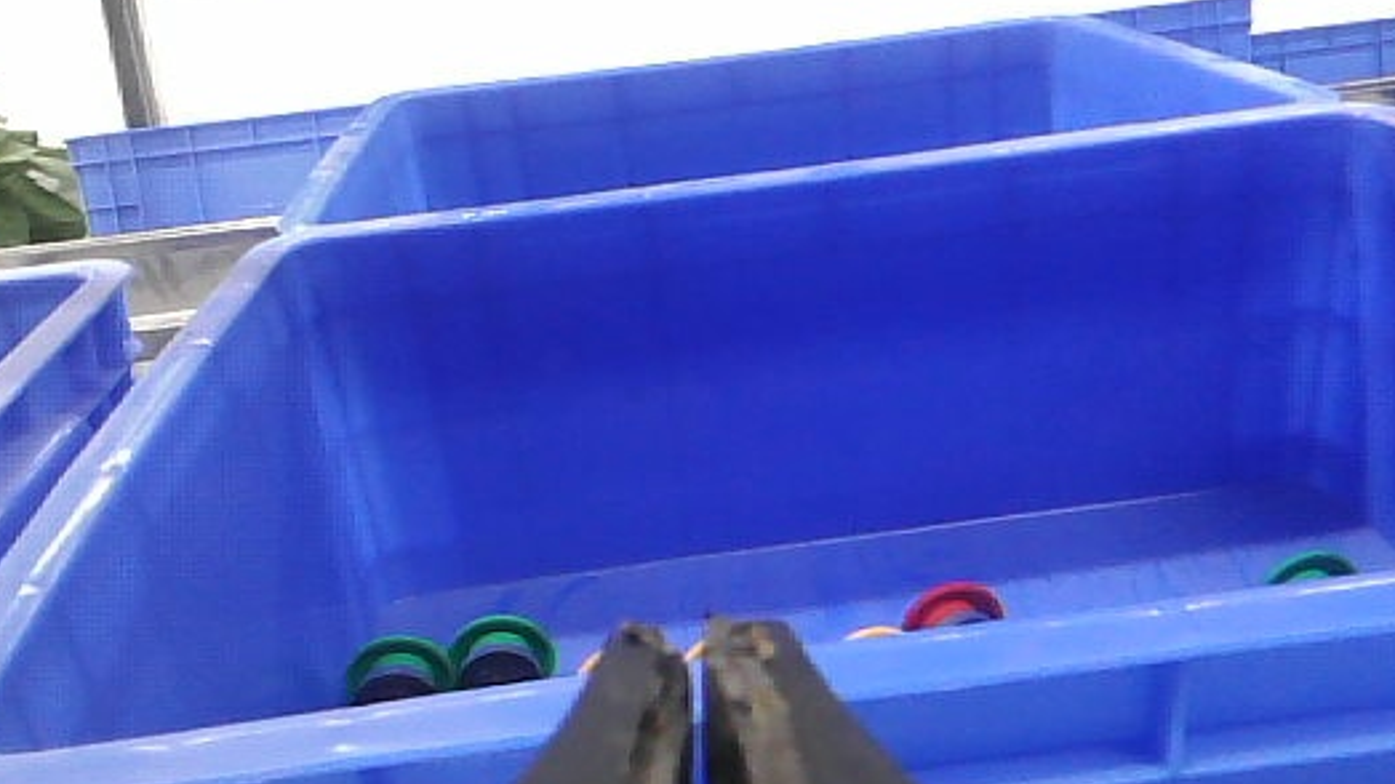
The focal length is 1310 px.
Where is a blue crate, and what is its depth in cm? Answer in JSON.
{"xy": [561, 137], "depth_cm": 78.5}
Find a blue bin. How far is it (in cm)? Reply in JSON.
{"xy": [1105, 372], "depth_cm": 53.5}
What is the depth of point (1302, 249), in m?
0.520
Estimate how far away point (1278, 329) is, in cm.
53.4
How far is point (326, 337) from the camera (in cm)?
48.9
